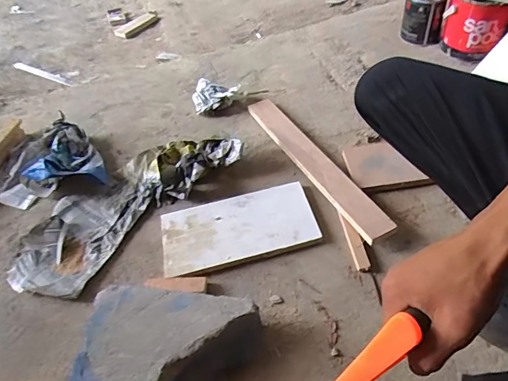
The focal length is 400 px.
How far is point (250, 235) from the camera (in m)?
0.722
